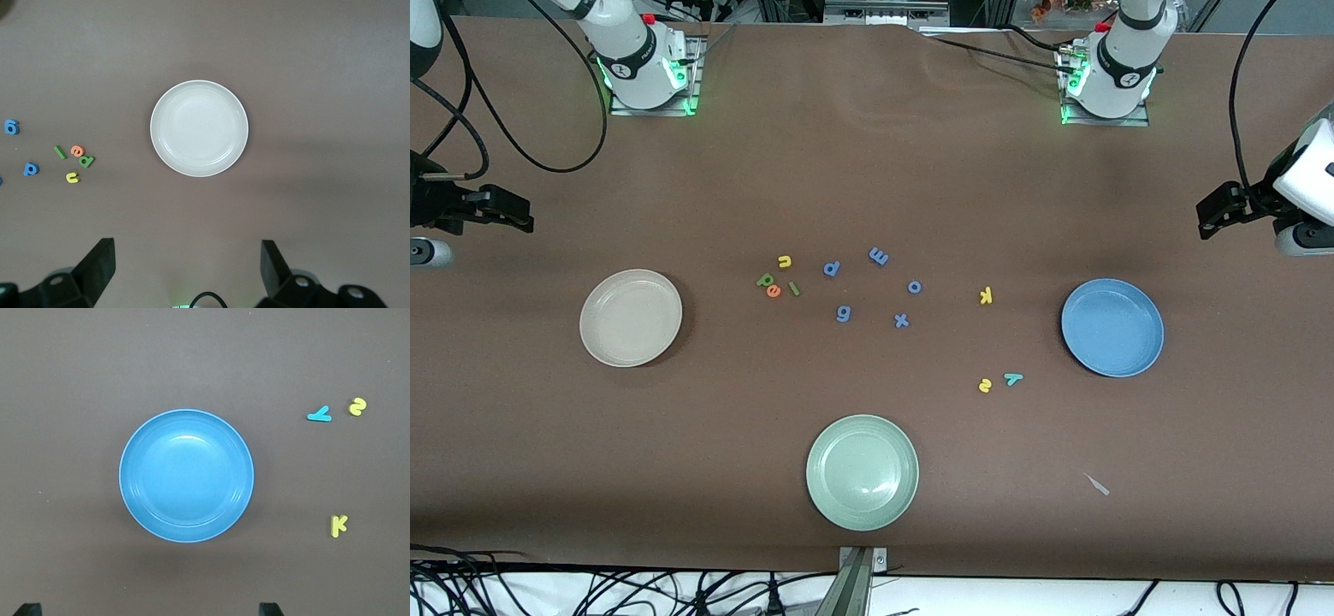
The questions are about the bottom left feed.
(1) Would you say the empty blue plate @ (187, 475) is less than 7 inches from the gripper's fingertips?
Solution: No.
